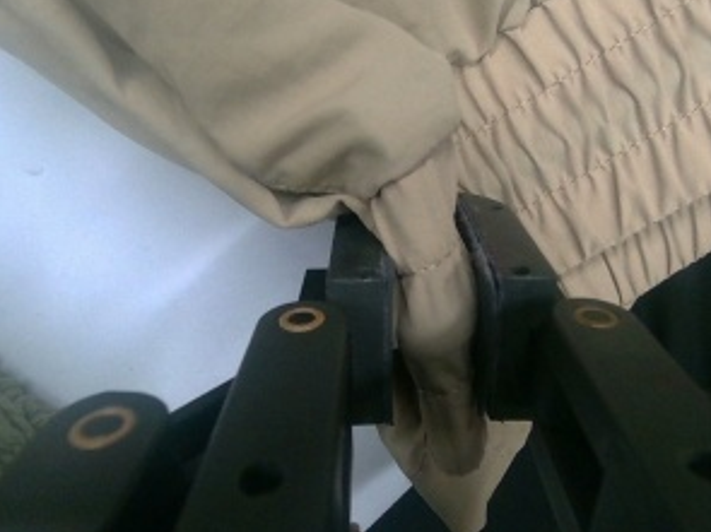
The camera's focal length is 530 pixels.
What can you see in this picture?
My black gripper is pinching a piece of tan fabric with gathered, elastic-looking stitching, with a smooth white surface and some dark material behind it and a bit of green textured material at the left edge.
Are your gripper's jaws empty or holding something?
They are holding a bunched-up part of the tan cloth.
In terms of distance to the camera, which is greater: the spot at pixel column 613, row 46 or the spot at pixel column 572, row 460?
spot at pixel column 613, row 46
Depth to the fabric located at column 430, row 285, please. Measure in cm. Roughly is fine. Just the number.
9
